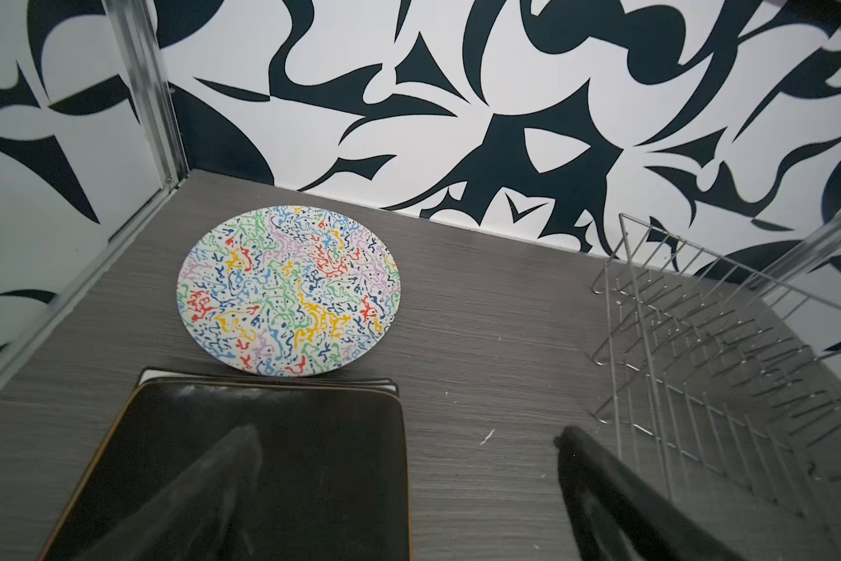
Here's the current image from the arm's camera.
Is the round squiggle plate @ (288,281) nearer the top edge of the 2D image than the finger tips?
Yes.

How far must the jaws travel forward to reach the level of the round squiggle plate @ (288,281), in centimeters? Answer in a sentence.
The along-axis distance from the fingertips to the round squiggle plate @ (288,281) works out to 27.8 cm.

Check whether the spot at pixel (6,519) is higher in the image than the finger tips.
No.

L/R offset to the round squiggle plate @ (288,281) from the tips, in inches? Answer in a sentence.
To line the gripper up with the round squiggle plate @ (288,281), it needs to move 5.4 in left.

